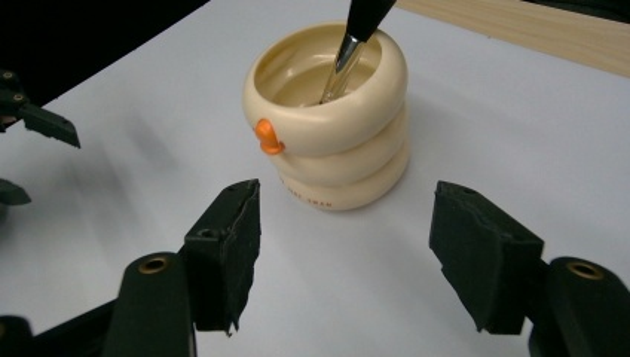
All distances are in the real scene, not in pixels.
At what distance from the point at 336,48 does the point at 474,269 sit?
0.612ft

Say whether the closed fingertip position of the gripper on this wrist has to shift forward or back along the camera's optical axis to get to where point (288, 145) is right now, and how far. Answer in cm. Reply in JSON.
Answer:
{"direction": "forward", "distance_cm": 6.7}

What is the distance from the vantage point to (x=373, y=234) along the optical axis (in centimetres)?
22.8

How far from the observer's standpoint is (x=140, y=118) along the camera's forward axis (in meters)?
0.381

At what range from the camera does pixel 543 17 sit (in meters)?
0.340

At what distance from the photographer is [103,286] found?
0.867ft

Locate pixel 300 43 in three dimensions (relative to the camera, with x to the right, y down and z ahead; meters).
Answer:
(-0.009, -0.093, 0.223)

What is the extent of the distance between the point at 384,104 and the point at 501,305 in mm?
123

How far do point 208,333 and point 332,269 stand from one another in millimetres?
95

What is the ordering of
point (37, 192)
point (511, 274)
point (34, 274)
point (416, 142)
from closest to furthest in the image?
point (511, 274), point (416, 142), point (34, 274), point (37, 192)

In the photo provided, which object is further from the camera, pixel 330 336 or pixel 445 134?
pixel 445 134

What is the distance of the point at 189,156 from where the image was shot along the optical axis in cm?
32.3

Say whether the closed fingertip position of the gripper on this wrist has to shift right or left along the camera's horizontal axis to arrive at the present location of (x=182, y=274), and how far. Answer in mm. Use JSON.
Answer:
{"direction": "left", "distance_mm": 35}

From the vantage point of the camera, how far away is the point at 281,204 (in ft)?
0.862

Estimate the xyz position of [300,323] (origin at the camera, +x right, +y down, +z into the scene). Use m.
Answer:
(-0.009, 0.094, 0.208)

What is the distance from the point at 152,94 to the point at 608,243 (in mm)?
456

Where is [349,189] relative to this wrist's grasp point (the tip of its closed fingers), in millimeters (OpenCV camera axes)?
(15, 1, 104)

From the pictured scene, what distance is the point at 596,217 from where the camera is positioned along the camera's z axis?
19.6cm

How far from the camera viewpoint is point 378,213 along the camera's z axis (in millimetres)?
236

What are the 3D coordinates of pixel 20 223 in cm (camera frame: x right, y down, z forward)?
(-30.5, 4.7, 33.2)

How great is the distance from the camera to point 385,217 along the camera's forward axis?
23.3cm

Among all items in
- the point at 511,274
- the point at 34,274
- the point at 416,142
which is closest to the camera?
the point at 511,274

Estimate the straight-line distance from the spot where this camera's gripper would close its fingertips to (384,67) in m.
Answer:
0.096

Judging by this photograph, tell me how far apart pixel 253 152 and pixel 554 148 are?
24.1 centimetres

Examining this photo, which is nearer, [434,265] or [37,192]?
[434,265]

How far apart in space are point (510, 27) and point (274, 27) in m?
0.274

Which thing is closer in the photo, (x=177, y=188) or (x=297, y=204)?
(x=297, y=204)
